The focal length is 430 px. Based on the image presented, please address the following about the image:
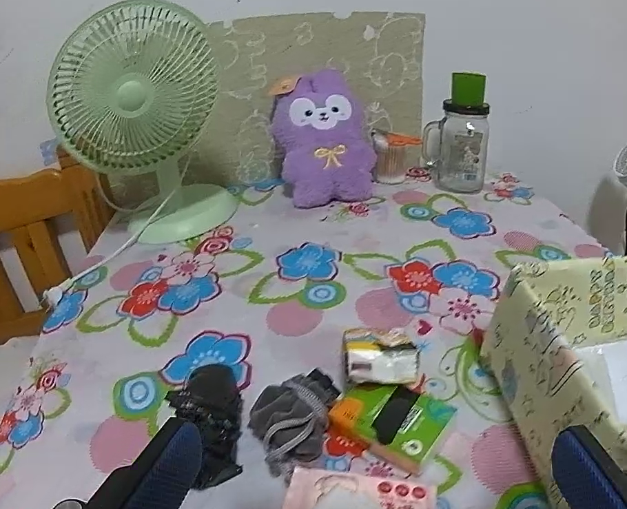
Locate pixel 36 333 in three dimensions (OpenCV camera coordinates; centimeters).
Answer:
(-57.7, 14.0, 72.9)

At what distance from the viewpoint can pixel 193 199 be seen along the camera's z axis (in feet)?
2.049

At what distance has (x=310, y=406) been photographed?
264 millimetres

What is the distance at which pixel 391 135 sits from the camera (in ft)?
2.085

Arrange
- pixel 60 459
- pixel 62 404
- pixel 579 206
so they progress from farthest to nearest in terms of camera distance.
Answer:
pixel 579 206
pixel 62 404
pixel 60 459

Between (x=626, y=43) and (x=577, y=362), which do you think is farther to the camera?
(x=626, y=43)

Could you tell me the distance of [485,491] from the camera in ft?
0.725

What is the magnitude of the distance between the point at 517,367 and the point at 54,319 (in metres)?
0.476

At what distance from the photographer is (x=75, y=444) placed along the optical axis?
0.915ft

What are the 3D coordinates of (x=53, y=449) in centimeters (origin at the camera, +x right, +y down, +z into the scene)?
(-22.1, 14.9, 27.4)

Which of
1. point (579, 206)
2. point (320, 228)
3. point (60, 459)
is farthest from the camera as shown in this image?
point (579, 206)

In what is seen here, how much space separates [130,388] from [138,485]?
0.950 feet

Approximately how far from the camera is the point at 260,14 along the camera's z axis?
0.593 m

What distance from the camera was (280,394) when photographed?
10.84 inches

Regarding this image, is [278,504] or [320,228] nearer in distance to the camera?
[278,504]

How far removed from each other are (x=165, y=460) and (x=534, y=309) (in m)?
0.220

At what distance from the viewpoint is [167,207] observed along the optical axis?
1.938 feet

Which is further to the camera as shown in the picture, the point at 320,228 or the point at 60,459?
the point at 320,228

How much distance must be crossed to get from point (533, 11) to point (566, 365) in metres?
0.711

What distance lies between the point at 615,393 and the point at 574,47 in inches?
27.72

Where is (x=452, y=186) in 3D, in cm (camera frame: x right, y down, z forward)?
(21.1, -10.9, 62.6)

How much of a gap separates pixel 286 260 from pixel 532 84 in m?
0.582

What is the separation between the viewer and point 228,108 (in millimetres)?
664
